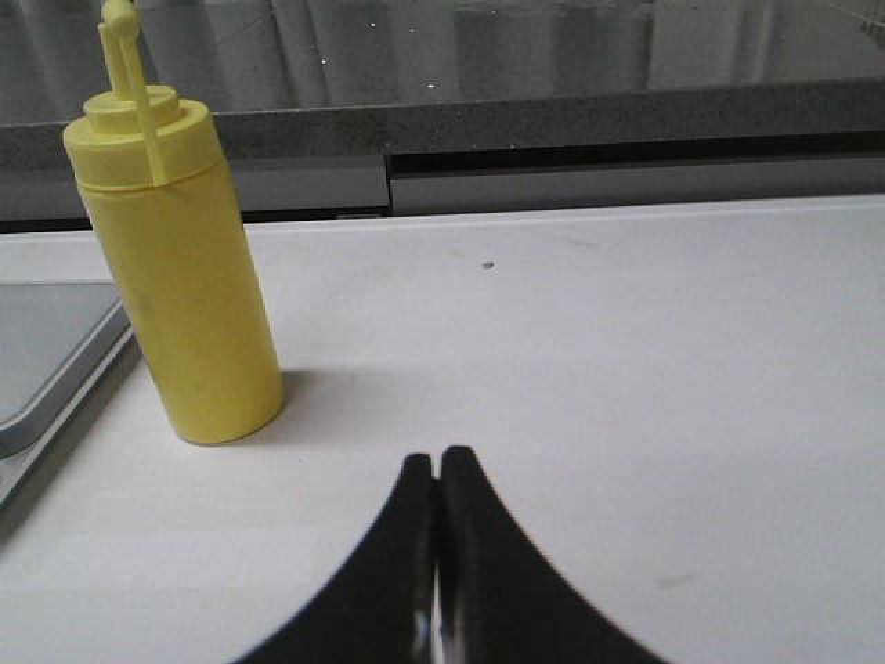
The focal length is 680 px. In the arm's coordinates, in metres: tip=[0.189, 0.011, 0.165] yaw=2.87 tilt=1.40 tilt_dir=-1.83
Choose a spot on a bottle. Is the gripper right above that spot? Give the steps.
Bottle: at (155, 186)
Where the gripper would land: below the picture
Offset right in the picture ≈ -0.118 m
Offset up in the picture ≈ 0.181 m
Picture right, in the arm's axes = (cos(yaw), sin(yaw)) = (cos(2.87), sin(2.87)) = (-0.963, 0.268)
Picture up, in the arm's axes = (-sin(yaw), cos(yaw)) = (-0.268, -0.963)
Move = offset right × picture right + offset up × picture up = -0.118 × (-0.963, 0.268) + 0.181 × (-0.268, -0.963) = (0.065, -0.206) m
Target = tip + move = (0.189, 0.011) + (0.065, -0.206) = (0.254, -0.195) m
Distance to move = √(0.065² + (-0.206)²) = 0.216 m
Lined up (within 0.02 m)? 0.216 ≥ 0.02, so no
